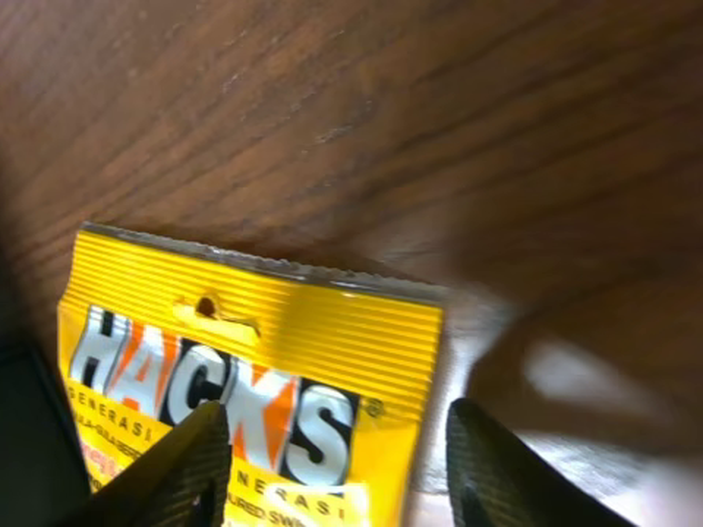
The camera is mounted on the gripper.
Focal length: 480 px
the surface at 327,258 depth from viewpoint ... 4.1 inches
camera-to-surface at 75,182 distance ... 5.4 inches
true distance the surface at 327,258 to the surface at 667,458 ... 2.8 inches
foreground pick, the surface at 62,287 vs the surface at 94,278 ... The surface at 94,278
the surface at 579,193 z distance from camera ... 3.0 inches
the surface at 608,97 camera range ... 2.8 inches
